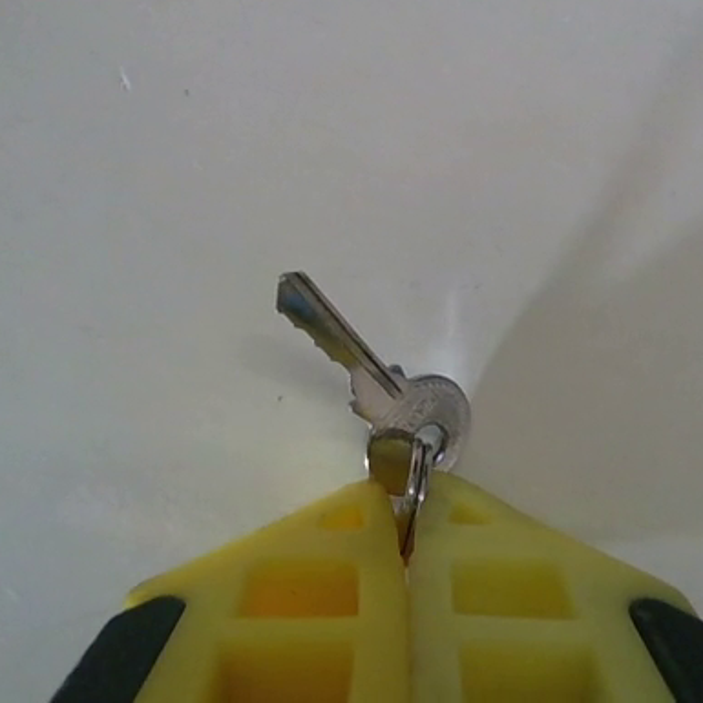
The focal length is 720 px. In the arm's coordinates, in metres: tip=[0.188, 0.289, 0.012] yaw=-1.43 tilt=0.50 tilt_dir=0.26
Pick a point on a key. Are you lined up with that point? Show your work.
Key: at (358, 360)
Going straight down, the gripper lands at: (406, 521)
Error right in the picture ≈ -0.006 m
Error up in the picture ≈ 0.021 m
Picture right, in the arm's axes = (cos(yaw), sin(yaw)) = (cos(-1.43), sin(-1.43)) = (0.140, -0.990)
Picture up, in the arm's axes = (-sin(yaw), cos(yaw)) = (0.990, 0.140)
Move = error right × picture right + error up × picture up = -0.006 × (0.140, -0.990) + 0.021 × (0.990, 0.140) = (0.020, 0.009) m
New position = tip + move = (0.188, 0.289) + (0.020, 0.009) = (0.208, 0.298) m
Length of the move = √(0.020² + 0.009²) = 0.022 m
Lined up (within 0.02 m)? 0.022 ≥ 0.02, so no
